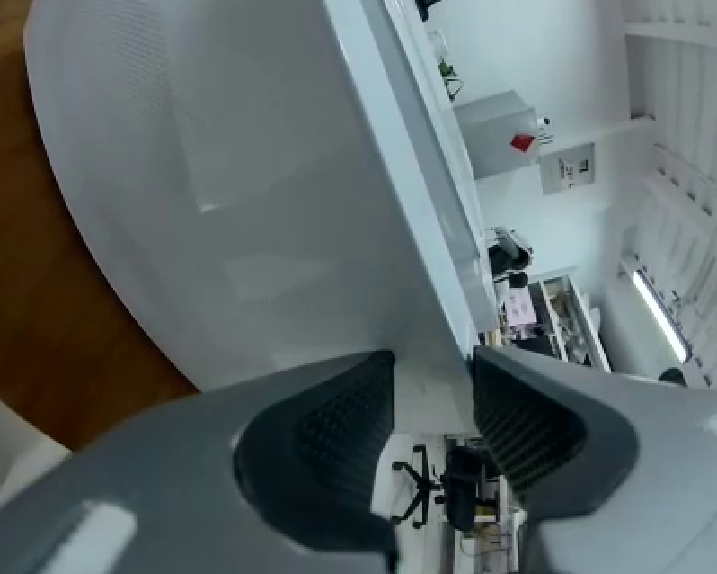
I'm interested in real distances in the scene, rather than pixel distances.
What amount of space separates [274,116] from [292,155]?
0.039 feet

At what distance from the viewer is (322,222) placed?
0.264ft

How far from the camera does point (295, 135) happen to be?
0.219ft

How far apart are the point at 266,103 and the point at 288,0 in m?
0.028

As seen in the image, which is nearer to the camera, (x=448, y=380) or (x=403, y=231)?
(x=403, y=231)

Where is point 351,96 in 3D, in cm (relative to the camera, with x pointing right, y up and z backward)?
(-0.4, 4.5, -5.6)

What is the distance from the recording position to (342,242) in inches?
3.25

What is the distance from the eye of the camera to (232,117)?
69 mm

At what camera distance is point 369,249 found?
0.081 metres

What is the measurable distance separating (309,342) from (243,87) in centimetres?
9.4

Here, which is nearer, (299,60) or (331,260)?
(299,60)

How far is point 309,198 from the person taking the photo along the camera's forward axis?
0.077m

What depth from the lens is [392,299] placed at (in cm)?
9.0

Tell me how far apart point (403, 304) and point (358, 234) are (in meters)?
0.028

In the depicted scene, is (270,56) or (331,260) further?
(331,260)

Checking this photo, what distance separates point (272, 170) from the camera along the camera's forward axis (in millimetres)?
75

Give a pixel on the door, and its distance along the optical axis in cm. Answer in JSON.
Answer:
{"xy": [245, 130], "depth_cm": 7.0}

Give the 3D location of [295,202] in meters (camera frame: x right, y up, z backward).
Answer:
(-0.019, 0.024, -0.079)
